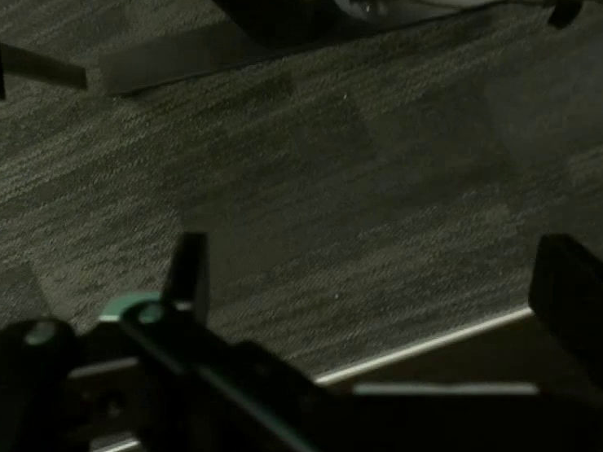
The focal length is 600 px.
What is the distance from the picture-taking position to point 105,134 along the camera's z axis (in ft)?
4.271

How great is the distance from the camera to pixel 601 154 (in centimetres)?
117.0

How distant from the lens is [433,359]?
1.202 m

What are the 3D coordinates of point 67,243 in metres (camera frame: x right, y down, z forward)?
(-0.539, 0.041, 1.345)

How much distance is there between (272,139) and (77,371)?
1170 millimetres

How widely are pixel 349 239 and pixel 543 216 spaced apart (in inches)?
14.93

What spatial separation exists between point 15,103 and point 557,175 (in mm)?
1164

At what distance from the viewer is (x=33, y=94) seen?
4.307 ft

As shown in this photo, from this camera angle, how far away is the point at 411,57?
3.940ft

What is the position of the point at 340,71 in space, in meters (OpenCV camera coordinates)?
(0.077, -0.315, 1.222)

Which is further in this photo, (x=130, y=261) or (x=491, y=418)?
(x=130, y=261)

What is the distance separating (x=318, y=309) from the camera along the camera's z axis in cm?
127.9

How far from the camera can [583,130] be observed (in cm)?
117.1

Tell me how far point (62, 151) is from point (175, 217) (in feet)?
0.994

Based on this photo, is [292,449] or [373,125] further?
[373,125]

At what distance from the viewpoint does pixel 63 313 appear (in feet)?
4.482

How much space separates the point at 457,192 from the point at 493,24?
0.327 metres

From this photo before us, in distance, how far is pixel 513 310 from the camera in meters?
1.218

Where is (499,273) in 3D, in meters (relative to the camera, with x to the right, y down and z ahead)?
(0.393, 0.094, 1.218)

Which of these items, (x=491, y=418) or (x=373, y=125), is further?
(x=373, y=125)

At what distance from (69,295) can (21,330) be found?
4.448ft
